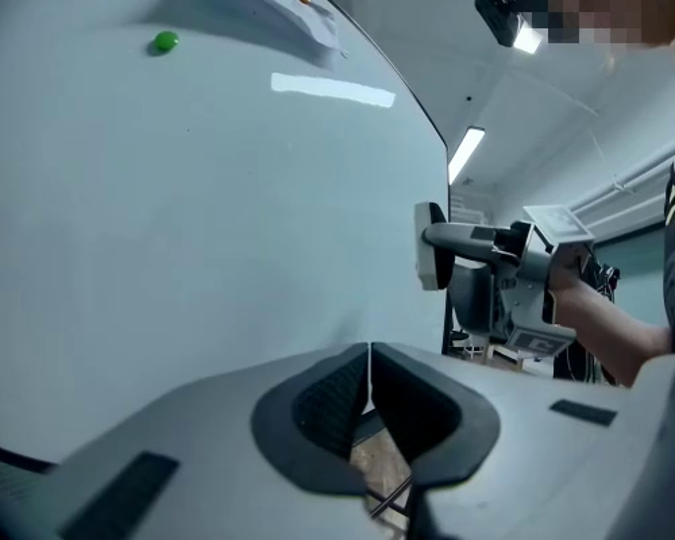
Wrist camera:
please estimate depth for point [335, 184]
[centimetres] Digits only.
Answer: 29.5
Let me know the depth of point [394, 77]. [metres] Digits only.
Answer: 0.422
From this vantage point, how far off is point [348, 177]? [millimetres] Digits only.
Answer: 314
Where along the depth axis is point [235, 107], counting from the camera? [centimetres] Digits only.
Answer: 18.8
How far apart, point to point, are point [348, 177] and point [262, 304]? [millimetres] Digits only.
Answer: 233
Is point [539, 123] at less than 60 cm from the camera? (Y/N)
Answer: N
